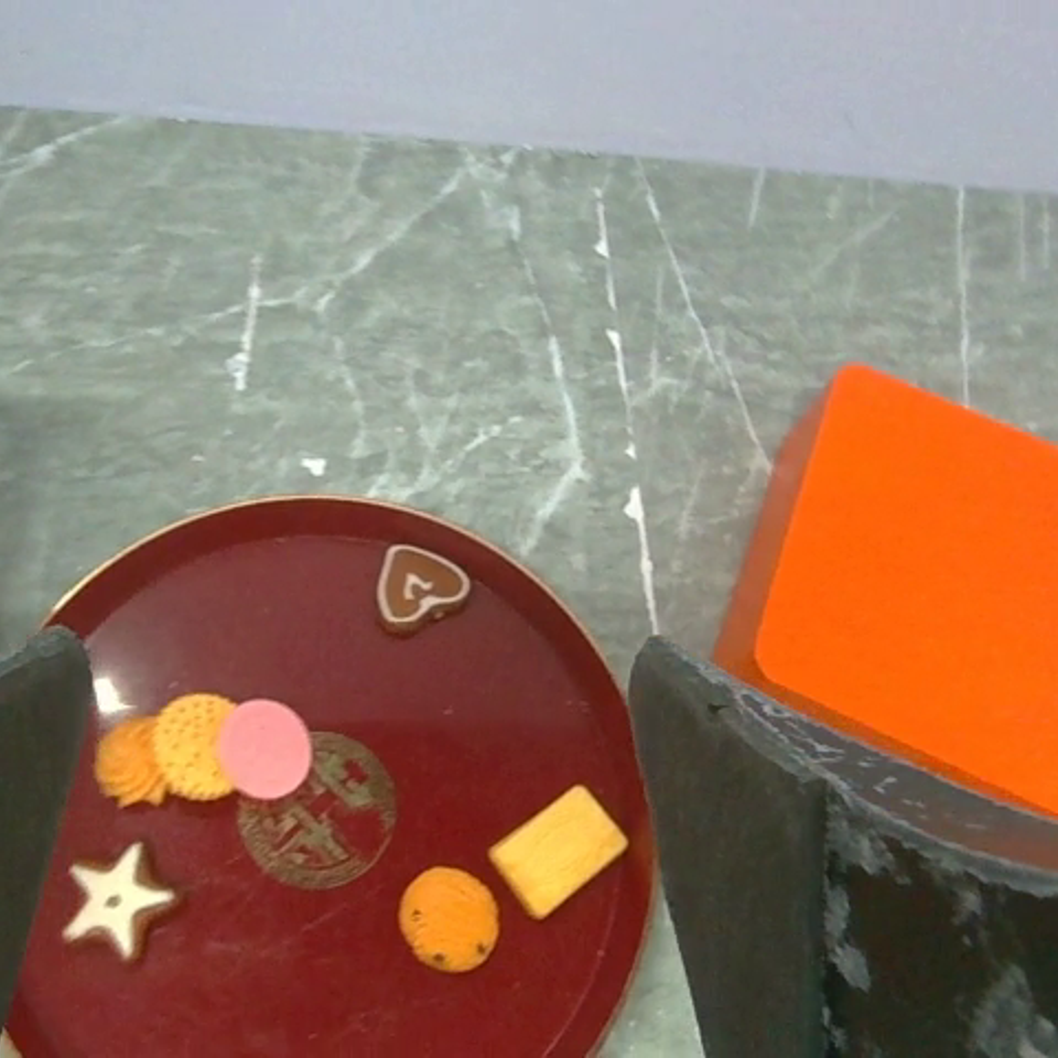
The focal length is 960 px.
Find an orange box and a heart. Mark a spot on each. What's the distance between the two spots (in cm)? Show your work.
Orange box: pixel (1017, 616), depth ≈ 44.0 cm
Heart: pixel (426, 585), depth ≈ 47.9 cm
Difference in the image plane ≈ 27.5 cm
Depth difference = 47.9 - 44.0 = 3.9 cm
Distance = √(difference in the image plane² + depth difference²) = √(27.5² + 3.9²) = 27.8 cm
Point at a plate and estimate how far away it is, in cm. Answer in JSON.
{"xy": [463, 715], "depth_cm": 45.9}
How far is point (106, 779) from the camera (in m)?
0.421
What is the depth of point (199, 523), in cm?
47.1
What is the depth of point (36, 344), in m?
0.542
